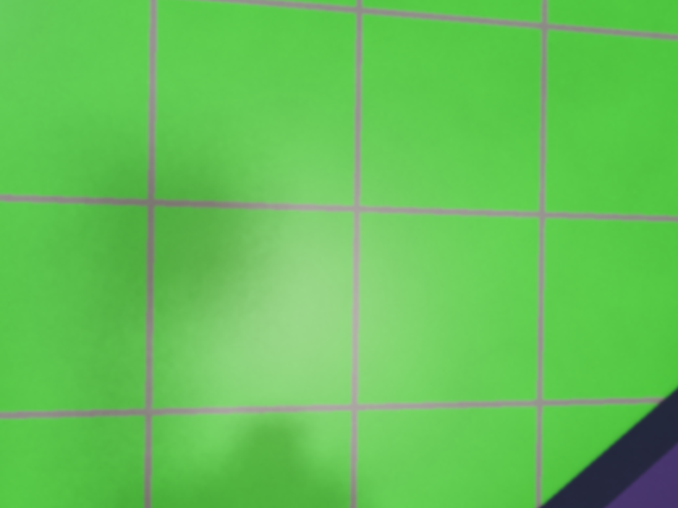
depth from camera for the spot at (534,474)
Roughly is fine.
about 17 cm

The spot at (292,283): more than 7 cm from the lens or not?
yes

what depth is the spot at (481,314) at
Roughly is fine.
about 17 cm

